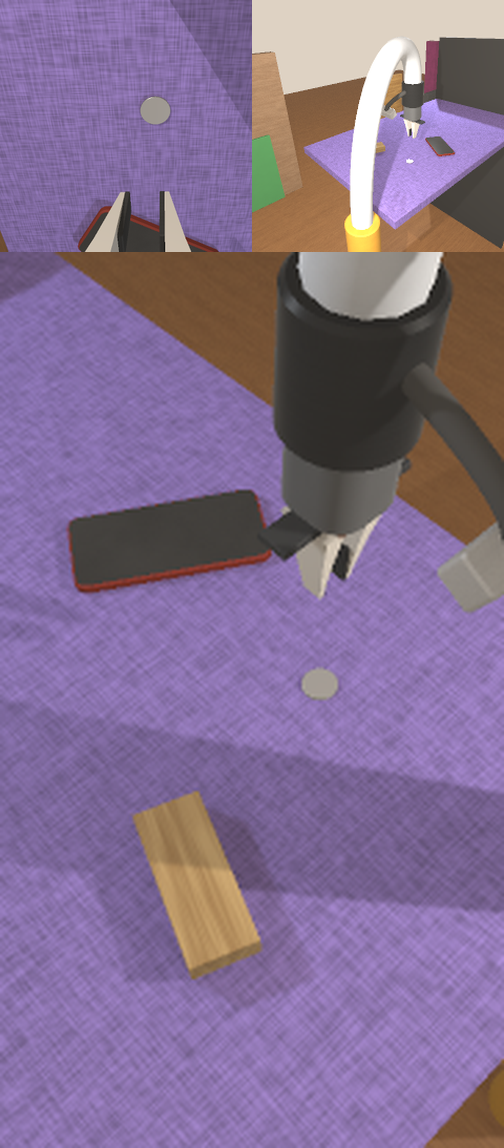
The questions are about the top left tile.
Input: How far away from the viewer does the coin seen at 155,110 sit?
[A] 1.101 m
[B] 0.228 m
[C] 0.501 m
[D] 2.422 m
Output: [B] 0.228 m
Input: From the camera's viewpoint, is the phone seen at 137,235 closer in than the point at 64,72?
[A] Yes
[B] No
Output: [B] No
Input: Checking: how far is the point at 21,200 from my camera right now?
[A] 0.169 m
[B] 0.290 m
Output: [B] 0.290 m
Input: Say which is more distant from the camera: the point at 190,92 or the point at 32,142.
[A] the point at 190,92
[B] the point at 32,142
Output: [B] the point at 32,142
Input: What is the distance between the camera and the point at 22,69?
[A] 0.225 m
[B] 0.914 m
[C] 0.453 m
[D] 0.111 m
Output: [A] 0.225 m
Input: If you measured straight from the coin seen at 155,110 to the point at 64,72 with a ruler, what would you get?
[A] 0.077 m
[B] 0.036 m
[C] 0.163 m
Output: [A] 0.077 m
